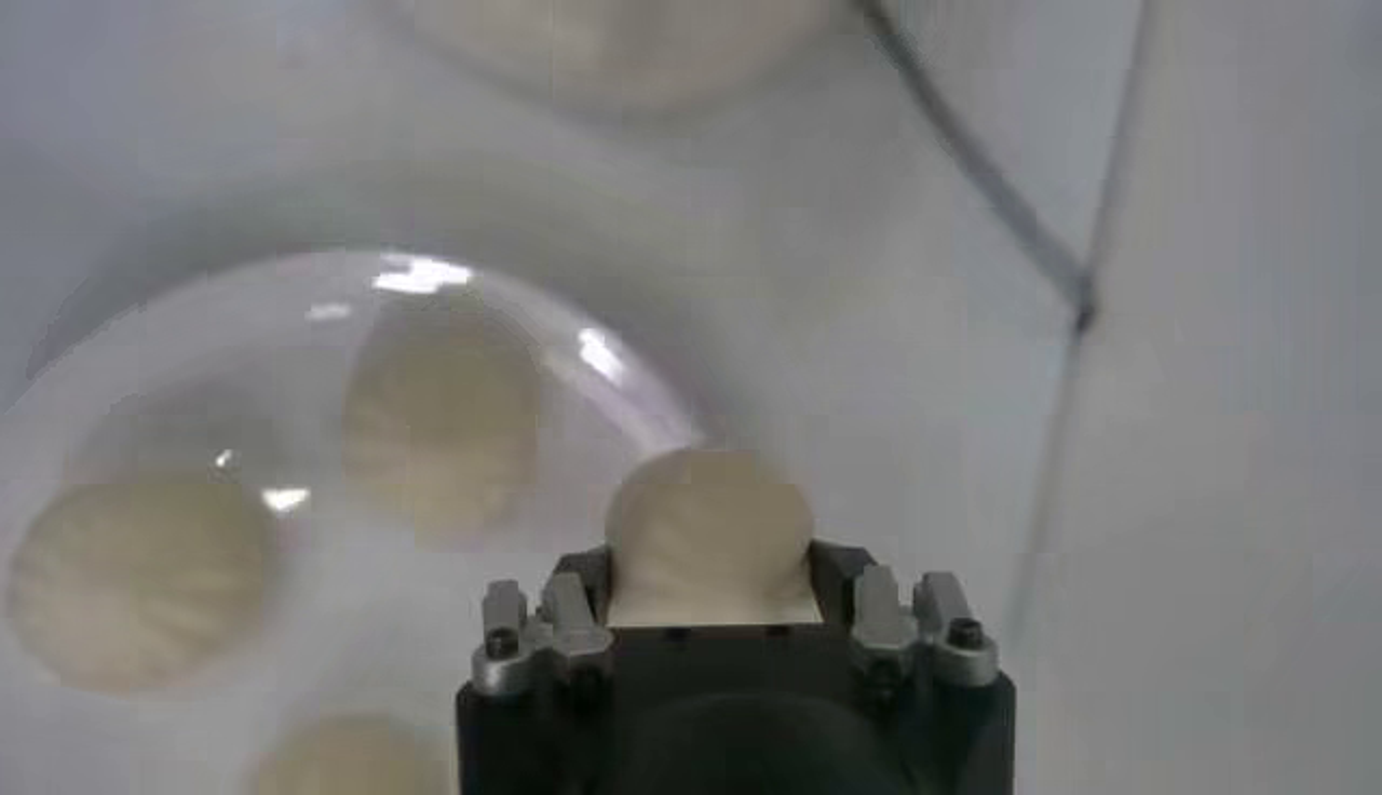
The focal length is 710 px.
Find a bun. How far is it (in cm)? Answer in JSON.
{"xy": [711, 526], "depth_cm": 23.0}
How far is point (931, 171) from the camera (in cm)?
39.8
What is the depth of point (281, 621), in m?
0.294
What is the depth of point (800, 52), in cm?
37.6
